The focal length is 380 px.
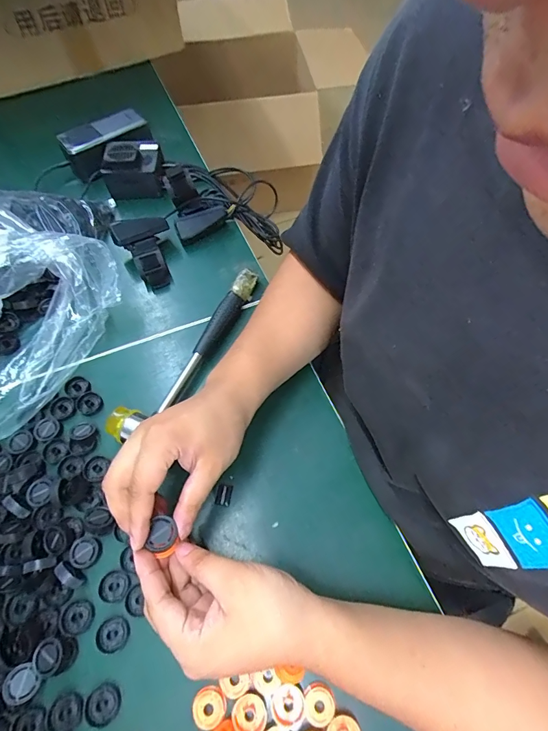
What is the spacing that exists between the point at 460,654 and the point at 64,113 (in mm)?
1045

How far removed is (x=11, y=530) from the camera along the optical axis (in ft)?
1.105

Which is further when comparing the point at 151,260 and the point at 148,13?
the point at 148,13

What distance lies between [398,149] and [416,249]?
0.201 ft

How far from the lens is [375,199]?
25.8 centimetres

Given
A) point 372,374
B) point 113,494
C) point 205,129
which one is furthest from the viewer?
point 205,129

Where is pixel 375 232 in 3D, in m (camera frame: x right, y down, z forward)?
(0.073, -0.096, 0.271)

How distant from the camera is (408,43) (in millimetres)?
209

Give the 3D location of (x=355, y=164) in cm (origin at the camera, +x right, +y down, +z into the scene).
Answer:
(5.8, -14.1, 26.5)

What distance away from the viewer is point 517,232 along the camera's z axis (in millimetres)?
186

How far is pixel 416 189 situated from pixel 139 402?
336 millimetres

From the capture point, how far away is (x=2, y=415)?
39.9 centimetres

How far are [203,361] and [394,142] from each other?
28.3 cm

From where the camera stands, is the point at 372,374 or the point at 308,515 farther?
the point at 308,515

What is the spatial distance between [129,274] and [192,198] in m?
0.129

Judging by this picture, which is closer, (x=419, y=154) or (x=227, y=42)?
(x=419, y=154)

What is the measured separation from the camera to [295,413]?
0.400 meters

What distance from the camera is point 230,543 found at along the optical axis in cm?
35.1

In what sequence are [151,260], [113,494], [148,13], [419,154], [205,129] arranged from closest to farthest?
[419,154] → [113,494] → [151,260] → [148,13] → [205,129]

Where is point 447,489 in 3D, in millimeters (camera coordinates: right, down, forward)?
(122, 87, 265)

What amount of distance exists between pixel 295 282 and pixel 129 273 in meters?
0.241

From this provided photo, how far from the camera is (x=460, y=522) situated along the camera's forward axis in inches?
10.42

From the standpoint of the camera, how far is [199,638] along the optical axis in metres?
0.240
